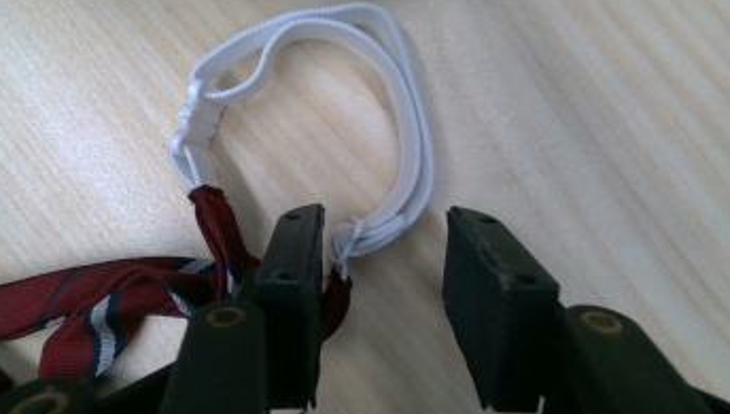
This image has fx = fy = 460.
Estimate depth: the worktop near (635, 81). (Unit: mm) I'd say 122 millimeters.
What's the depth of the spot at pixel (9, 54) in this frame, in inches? 4.4 inches from the camera.
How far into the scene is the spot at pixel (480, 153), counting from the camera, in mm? The depth is 120 millimeters.
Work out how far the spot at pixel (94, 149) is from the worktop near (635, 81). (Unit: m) Roughly 0.140 meters.
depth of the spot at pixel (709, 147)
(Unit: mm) Close to 124 millimeters.
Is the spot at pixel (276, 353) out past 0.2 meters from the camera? no
